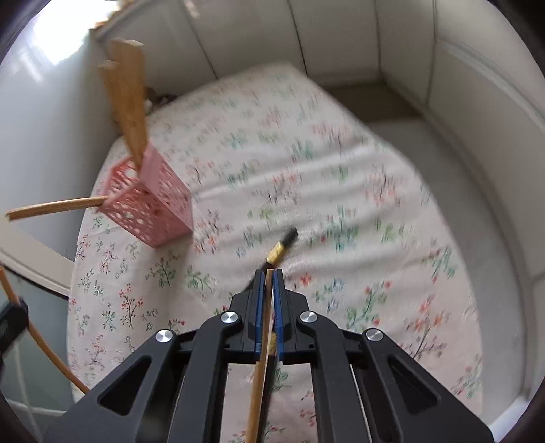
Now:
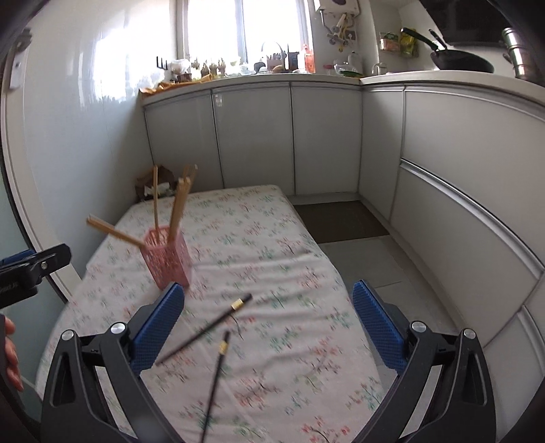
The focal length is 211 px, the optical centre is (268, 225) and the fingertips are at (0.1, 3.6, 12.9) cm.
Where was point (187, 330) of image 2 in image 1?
[202, 313]
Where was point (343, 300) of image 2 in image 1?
[438, 224]
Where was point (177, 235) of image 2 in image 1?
[145, 162]
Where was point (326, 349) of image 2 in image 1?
[429, 319]
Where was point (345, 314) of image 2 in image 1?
[446, 251]
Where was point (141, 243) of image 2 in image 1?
[95, 200]
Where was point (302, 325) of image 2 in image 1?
[391, 280]
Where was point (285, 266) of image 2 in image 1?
[339, 168]
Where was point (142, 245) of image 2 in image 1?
[97, 201]
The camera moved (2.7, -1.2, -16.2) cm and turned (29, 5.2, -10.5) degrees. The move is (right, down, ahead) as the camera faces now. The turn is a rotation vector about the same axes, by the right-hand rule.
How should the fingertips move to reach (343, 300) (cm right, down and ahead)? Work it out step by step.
Same point in image 1: (438, 224)
Lens distortion: too large to triangulate
Depth by eye: about 30.7 cm
Right of the camera: about 11.9 cm
Down from the camera: about 11.9 cm
Offset = (right, down, depth) - fingertips = (11.9, 11.9, 30.7) - (0.1, 3.6, 12.9) = (11.8, 8.3, 17.8) cm
Between the fingers? no
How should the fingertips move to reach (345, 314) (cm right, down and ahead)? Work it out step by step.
Same point in image 1: (446, 251)
Lens distortion: significant, but it mostly cancels in the depth
Corrected for the turn = (446, 251) rotated by (-29, -5.2, 10.5) degrees = (437, 411)
Shift in y = 411 - 314 = 97 px
Pixels from centre = 411 - 225 = 186 px
Depth = (focal length * move down - pixels from centre * move ahead) / shift = (211 * (-1.2) - 186 * (-16.2)) / 97 = (-253.2 - (-3013.2)) / 97 = 2760 / 97 = 28.5 cm
Right of the camera: about 11.7 cm
Down from the camera: about 13.5 cm
Offset = (right, down, depth) - fingertips = (11.7, 13.5, 28.5) - (0.1, 3.6, 12.9) = (11.6, 9.9, 15.6) cm
Between the fingers? no
